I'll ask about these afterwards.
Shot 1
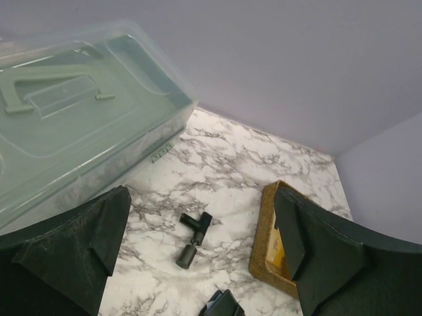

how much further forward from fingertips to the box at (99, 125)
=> ~158mm
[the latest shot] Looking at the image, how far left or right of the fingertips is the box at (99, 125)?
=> left by 135mm
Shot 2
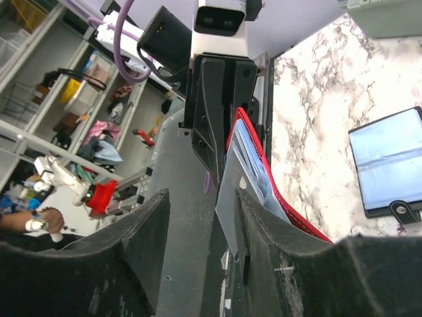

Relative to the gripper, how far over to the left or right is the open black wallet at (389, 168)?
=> right by 259mm
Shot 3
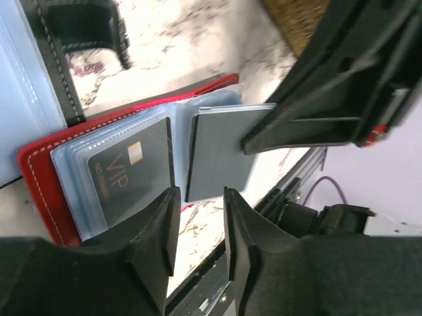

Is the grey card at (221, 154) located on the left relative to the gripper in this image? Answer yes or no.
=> no
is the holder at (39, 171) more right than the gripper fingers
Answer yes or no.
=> no
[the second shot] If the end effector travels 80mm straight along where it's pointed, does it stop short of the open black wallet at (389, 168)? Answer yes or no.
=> yes
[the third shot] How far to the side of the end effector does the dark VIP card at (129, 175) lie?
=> left by 38mm
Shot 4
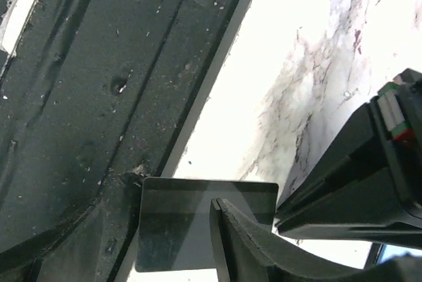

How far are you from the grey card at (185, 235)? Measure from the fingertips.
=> ~37mm
